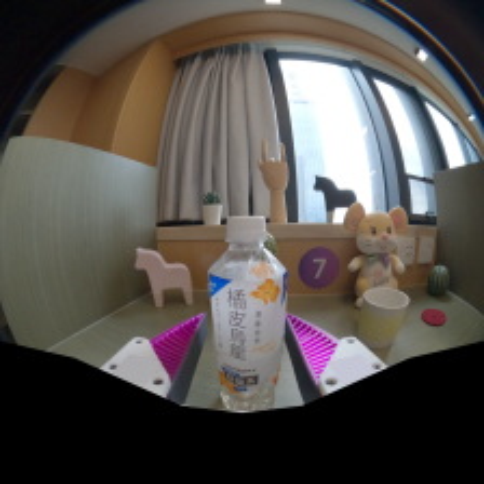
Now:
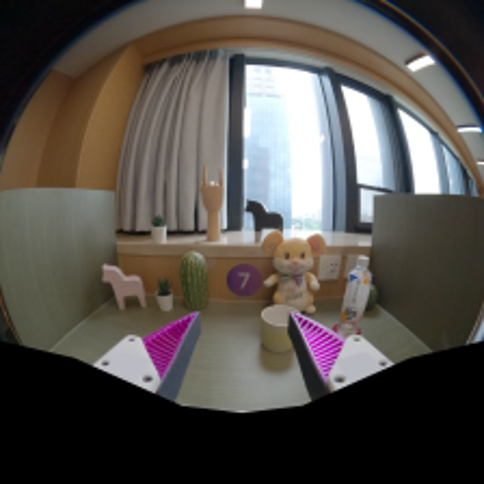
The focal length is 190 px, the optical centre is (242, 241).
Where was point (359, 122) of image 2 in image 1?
[396, 112]
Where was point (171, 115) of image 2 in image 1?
[214, 101]
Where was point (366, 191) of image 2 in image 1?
[413, 181]
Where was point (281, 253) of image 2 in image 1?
[367, 229]
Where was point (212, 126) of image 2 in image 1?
[260, 111]
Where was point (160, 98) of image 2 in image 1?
[200, 86]
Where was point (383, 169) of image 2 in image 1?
[422, 161]
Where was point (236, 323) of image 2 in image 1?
[317, 319]
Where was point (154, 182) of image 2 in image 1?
[200, 168]
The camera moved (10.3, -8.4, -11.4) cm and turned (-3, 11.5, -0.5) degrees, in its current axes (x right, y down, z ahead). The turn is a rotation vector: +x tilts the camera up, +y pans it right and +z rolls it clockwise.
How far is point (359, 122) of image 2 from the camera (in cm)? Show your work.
Same point in image 1: (396, 112)
Lens distortion: too large to triangulate
Depth ≈ 106.8 cm
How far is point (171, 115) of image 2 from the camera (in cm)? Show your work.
Same point in image 1: (214, 101)
Lens distortion: too large to triangulate
Depth ≈ 81.7 cm
